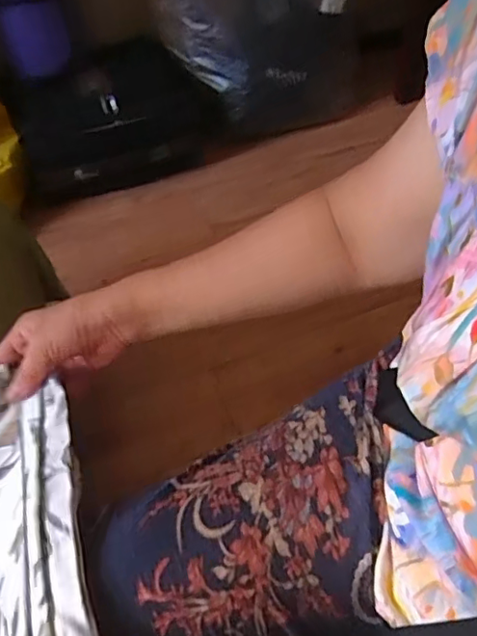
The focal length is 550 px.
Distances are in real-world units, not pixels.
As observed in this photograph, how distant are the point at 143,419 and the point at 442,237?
815 millimetres

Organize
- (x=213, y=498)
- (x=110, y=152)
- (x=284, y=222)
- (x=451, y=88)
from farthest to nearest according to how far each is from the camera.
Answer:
(x=110, y=152), (x=284, y=222), (x=213, y=498), (x=451, y=88)

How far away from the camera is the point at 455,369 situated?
0.956ft

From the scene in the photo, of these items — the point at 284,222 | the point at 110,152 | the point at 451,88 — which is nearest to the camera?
the point at 451,88

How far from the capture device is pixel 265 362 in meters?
1.103

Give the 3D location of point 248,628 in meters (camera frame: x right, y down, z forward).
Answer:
(0.007, 0.200, 0.365)

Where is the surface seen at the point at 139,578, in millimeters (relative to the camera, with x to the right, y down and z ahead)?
(-62, 164, 357)

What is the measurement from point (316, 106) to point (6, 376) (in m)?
1.318

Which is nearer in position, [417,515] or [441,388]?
[441,388]

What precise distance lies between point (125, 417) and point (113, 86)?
34.85 inches

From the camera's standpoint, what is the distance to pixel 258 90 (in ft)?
4.660

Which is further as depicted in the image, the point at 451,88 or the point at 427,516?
the point at 427,516

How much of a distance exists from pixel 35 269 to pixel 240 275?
56.4 centimetres

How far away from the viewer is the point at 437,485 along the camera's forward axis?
34.3 cm

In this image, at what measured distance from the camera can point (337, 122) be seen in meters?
1.586

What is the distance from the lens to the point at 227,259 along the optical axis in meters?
0.467

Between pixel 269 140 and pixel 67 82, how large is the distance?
1.824 feet

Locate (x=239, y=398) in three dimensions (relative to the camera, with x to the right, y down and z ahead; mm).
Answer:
(2, 157, 1085)

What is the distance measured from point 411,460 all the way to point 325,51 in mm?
1342

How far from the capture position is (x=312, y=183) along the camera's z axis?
4.701 ft

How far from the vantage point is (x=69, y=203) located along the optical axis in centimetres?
137.3

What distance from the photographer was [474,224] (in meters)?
0.289

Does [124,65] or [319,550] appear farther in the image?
[124,65]
